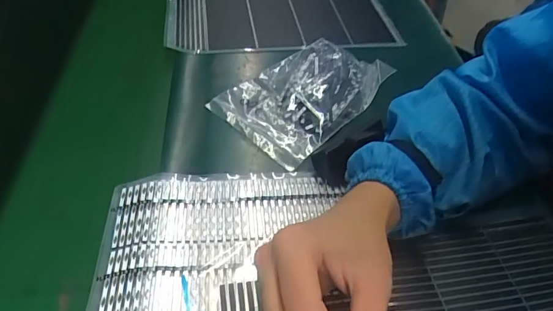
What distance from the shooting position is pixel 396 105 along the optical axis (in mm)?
388

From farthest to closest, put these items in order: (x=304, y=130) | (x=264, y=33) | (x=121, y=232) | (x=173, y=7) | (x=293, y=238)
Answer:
1. (x=264, y=33)
2. (x=173, y=7)
3. (x=304, y=130)
4. (x=121, y=232)
5. (x=293, y=238)

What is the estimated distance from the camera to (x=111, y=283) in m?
0.308

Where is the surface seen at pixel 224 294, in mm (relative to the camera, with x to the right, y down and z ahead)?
(-37, 101, 302)

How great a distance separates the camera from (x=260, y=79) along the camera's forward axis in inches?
18.84

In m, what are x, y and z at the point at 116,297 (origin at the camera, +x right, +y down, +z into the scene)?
(-0.115, 0.102, 0.298)

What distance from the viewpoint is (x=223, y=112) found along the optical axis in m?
0.438

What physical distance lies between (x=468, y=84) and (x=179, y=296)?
292 mm

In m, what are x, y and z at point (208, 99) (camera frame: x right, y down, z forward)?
(-0.074, -0.061, 0.455)

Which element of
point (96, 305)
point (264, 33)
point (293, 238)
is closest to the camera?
point (293, 238)

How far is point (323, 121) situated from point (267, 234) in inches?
5.48

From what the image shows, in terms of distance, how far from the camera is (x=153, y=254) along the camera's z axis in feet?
1.050

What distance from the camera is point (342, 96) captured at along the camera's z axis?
45.3cm

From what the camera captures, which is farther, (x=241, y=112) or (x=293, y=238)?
(x=241, y=112)

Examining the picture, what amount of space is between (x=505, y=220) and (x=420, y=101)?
5.09 inches

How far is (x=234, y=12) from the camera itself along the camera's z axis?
0.827 m

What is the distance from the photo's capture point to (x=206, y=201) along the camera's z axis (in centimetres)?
35.9

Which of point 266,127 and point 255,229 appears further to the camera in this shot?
point 266,127

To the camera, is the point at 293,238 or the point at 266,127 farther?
the point at 266,127

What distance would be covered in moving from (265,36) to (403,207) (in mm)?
721

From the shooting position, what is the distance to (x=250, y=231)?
1.118ft

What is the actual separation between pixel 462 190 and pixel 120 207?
284 millimetres
